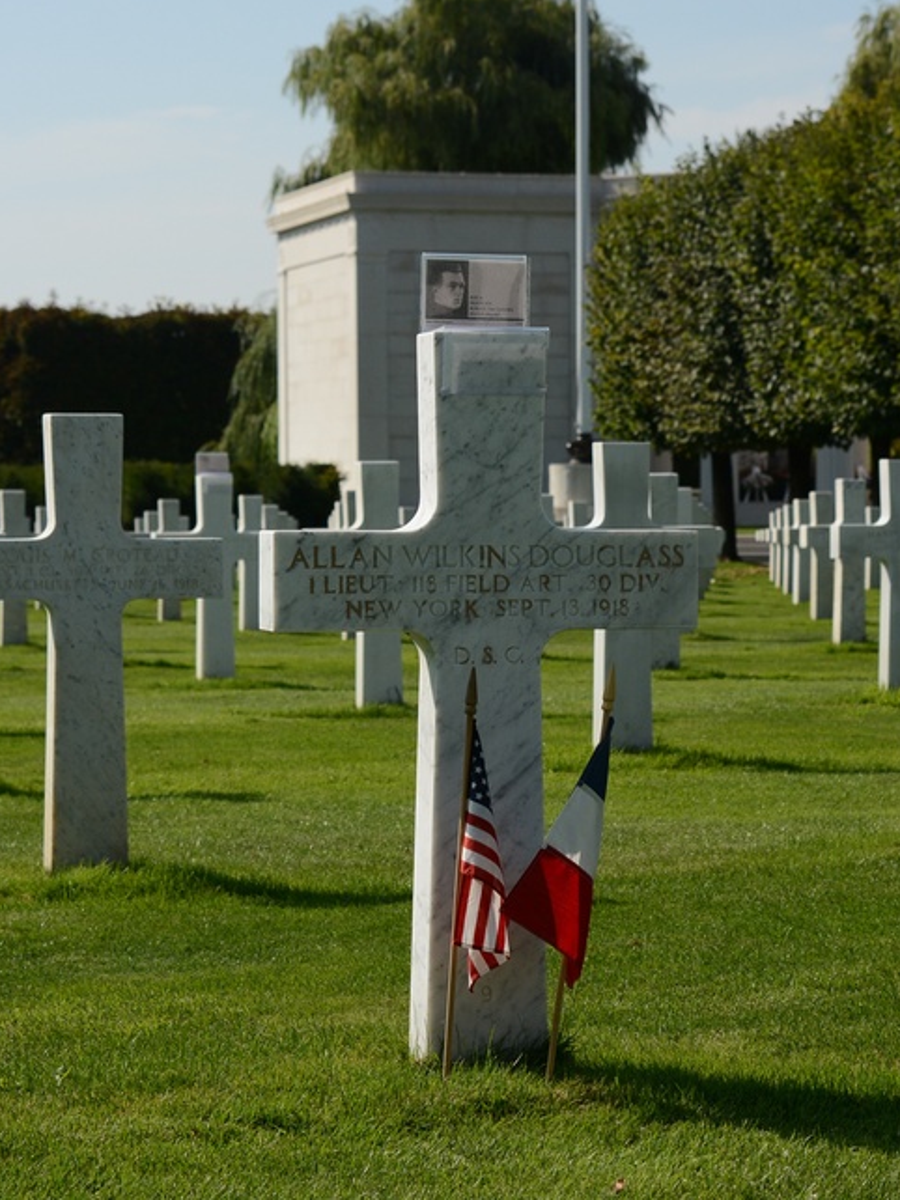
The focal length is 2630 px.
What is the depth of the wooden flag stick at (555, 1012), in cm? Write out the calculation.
Opposite edges: (562, 958), (546, 1081)
Physical size ~ 30.1 cm
Size in pixels = sqrt((562 - 546)**2 + (1081 - 958)**2) = 124 px
Distance from the camera = focal length * physical size / size in pixels = 2630 * 30.1 / 124 = 638.4 cm
